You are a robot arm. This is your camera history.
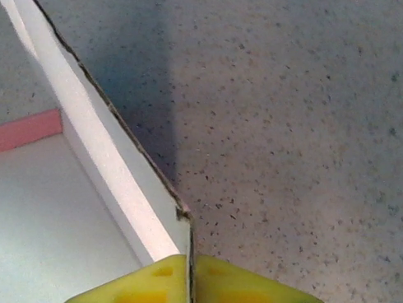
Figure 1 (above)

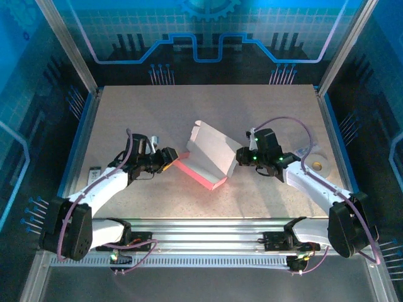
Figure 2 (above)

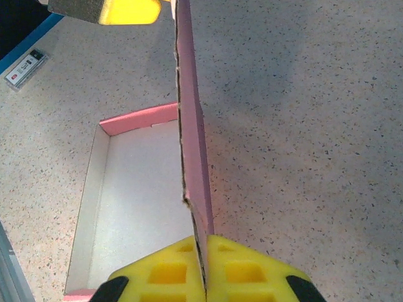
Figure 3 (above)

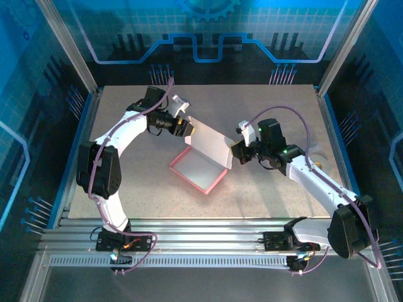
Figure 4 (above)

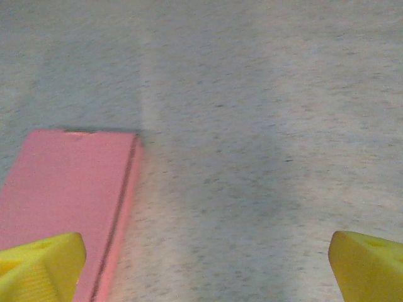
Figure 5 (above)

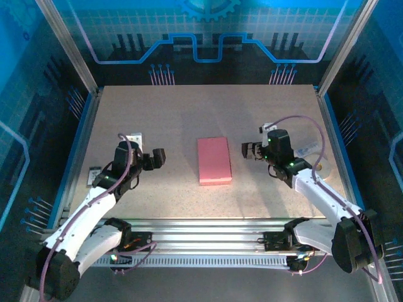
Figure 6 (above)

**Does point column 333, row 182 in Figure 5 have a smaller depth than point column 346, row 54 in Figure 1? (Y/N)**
N

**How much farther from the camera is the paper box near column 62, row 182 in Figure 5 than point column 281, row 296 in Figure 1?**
17.7 cm

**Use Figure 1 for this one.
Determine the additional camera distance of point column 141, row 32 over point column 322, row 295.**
9.5 cm

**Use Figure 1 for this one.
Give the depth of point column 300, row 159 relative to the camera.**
20.0 cm

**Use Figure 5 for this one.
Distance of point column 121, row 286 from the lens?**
22.2 cm

